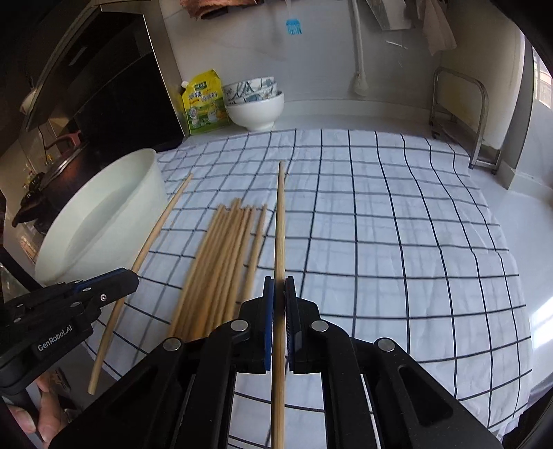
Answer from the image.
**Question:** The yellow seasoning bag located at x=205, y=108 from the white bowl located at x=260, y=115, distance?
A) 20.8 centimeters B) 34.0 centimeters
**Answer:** A

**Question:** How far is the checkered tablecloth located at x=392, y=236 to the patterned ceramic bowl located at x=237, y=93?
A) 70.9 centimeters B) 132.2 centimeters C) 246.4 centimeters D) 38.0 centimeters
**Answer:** D

